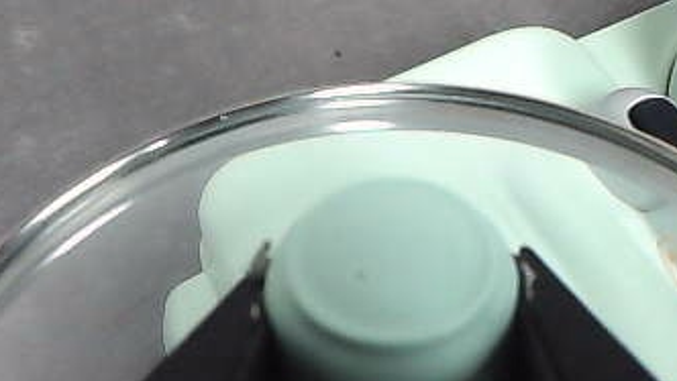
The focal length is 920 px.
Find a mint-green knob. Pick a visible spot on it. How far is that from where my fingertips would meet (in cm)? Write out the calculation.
Where the fingertips would meet: at (393, 251), depth: about 13.3 cm
Mint-green knob: at (390, 282), depth: about 10.5 cm
Ahead = object depth - fingertip depth = 10.5 - 13.3 = -2.8 cm
Right of the fingertips: about 0.0 cm
Down from the fingertips: about -0.2 cm
Distance = sqrt(ahead^2 + right^2 + down^2) = sqrt((-2.8)^2 + 0.0^2 + (-0.2)^2) = 2.8 cm
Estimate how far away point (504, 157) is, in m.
0.19
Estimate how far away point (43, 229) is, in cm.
16.4
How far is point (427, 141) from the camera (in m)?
0.19
